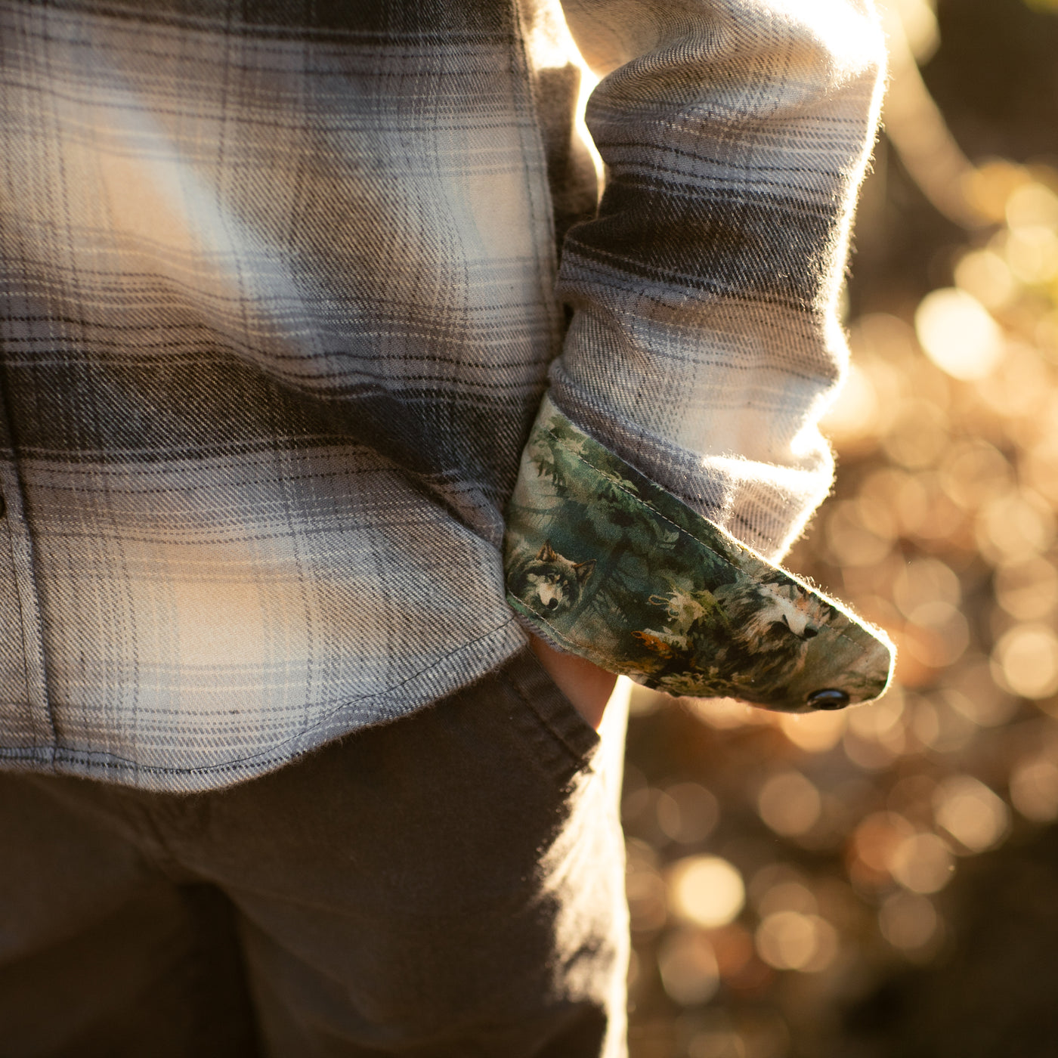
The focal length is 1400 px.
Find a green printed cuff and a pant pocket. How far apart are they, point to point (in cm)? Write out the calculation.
Green printed cuff: pixel (669, 589), depth: about 35.9 cm
Pant pocket: pixel (548, 717), depth: about 37.0 cm
Gap across the image: about 4.7 cm
Depth gap = 37.0 - 35.9 = 1.1 cm
Total distance = sqrt(gap across the image^2 + depth gap^2) = sqrt(4.7^2 + 1.1^2) = 4.8 cm
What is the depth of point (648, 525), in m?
0.358
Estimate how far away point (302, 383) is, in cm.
35.2
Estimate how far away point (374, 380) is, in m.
0.359
